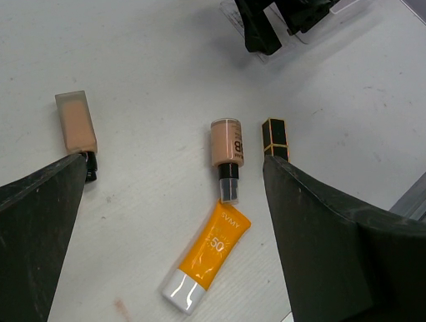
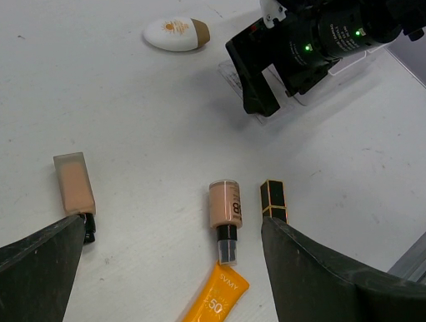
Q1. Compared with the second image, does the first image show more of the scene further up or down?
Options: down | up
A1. down

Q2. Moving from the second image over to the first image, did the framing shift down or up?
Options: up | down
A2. down

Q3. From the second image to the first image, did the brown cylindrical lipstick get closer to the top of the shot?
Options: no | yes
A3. yes

